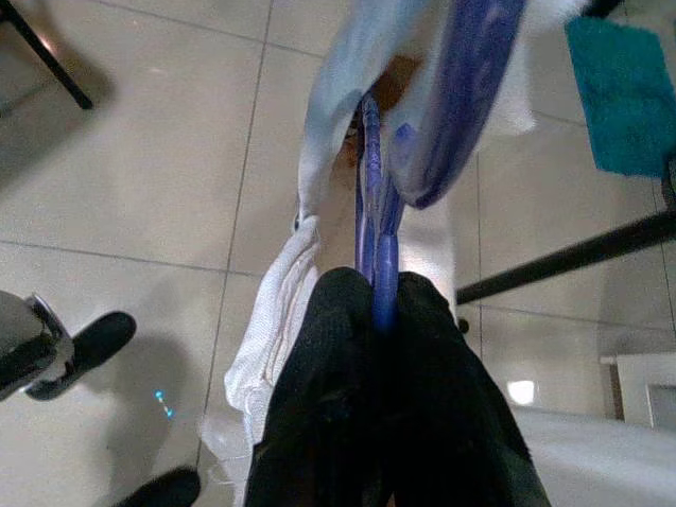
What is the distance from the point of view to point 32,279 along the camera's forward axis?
0.745 metres

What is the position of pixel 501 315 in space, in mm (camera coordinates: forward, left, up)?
(912, -350, -133)

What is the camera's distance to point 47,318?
0.487m

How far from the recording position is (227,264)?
81.7 cm

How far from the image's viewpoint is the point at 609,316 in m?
0.941

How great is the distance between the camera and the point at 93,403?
71.3 centimetres

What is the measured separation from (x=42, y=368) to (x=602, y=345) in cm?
101.0

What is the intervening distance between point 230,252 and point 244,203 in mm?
108

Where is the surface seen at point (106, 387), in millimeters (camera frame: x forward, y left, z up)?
(724, 393, -228)

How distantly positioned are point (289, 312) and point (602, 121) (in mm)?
1212

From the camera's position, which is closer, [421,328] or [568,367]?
[421,328]

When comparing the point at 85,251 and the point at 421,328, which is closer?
the point at 421,328

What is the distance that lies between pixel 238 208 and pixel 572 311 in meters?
0.750

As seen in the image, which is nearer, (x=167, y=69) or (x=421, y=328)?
(x=421, y=328)

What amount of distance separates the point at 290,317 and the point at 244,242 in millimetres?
714

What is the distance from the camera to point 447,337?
2.77 inches

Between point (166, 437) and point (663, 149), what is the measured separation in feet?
4.340

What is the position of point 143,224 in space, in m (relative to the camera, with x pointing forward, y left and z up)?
(0.809, 0.369, 0.056)

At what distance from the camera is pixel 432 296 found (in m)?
0.082

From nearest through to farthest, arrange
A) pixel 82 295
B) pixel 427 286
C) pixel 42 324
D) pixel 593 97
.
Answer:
pixel 427 286 → pixel 42 324 → pixel 82 295 → pixel 593 97

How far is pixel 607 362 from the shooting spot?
0.877 metres

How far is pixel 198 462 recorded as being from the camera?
72.0 cm

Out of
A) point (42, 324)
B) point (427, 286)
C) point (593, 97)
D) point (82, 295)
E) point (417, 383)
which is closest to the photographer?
point (417, 383)
